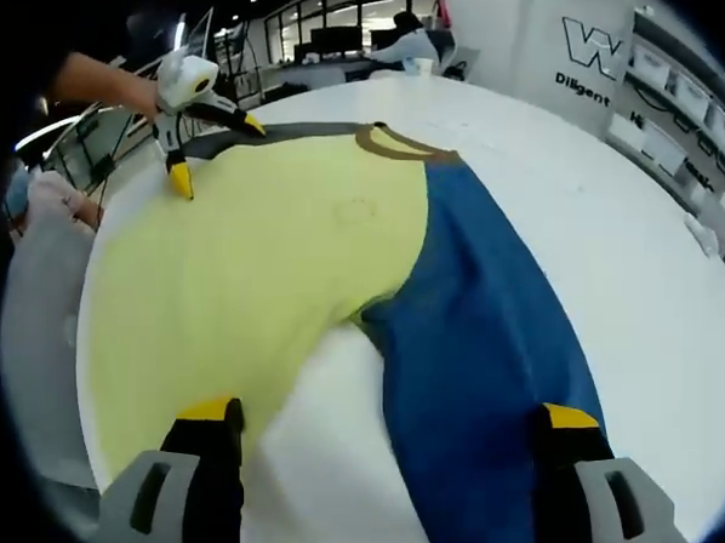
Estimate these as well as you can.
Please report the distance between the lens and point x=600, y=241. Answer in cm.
It's roughly 16.9 centimetres from the lens.
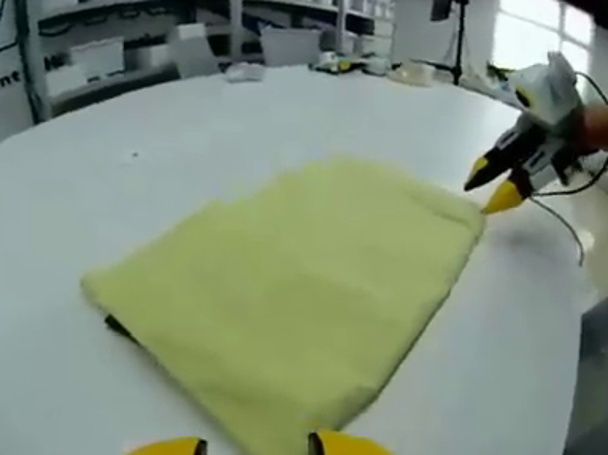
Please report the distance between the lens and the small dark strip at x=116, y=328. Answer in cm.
It's roughly 19.7 centimetres from the lens.
